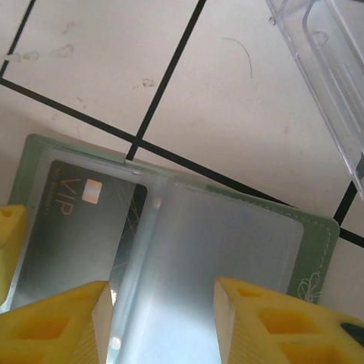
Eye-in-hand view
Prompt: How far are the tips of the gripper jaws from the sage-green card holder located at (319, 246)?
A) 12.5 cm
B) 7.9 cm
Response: B) 7.9 cm

